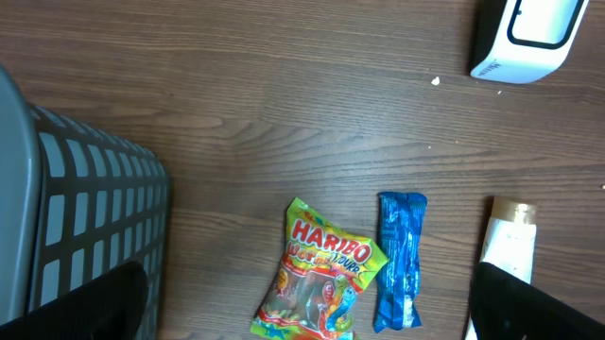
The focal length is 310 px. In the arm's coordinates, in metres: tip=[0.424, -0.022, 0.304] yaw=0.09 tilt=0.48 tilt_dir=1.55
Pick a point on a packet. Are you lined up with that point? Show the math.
Packet: at (333, 261)
Going straight down, the gripper lands at: (289, 200)
Offset right in the image: about 0.054 m
Offset up in the image: about -0.071 m
Image right, in the arm's axes = (cos(yaw), sin(yaw)) = (cos(0.09), sin(0.09)) = (0.996, 0.090)
Image up, in the arm's axes = (-sin(yaw), cos(yaw)) = (-0.090, 0.996)
Move = offset right * image right + offset up * image up = 0.054 * (0.996, 0.090) + (-0.071) * (-0.090, 0.996) = (0.060, -0.066) m
Goal = tip + move = (0.424, -0.022) + (0.060, -0.066) = (0.484, -0.088) m
Length of the move = sqrt(0.060^2 + (-0.066)^2) = 0.089 m
Lined up (within 0.02 m)? 0.089 >= 0.02, so no
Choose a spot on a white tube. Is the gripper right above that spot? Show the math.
White tube: at (509, 242)
Going straight down, the gripper lands at: (289, 200)
Offset right in the image: about 0.270 m
Offset up in the image: about -0.047 m
Image right, in the arm's axes = (cos(yaw), sin(yaw)) = (cos(0.09), sin(0.09)) = (0.996, 0.090)
Image up, in the arm's axes = (-sin(yaw), cos(yaw)) = (-0.090, 0.996)
Move = offset right * image right + offset up * image up = 0.270 * (0.996, 0.090) + (-0.047) * (-0.090, 0.996) = (0.273, -0.023) m
Goal = tip + move = (0.424, -0.022) + (0.273, -0.023) = (0.697, -0.045) m
Length of the move = sqrt(0.273^2 + (-0.023)^2) = 0.274 m
Lined up (within 0.02 m)? 0.274 >= 0.02, so no
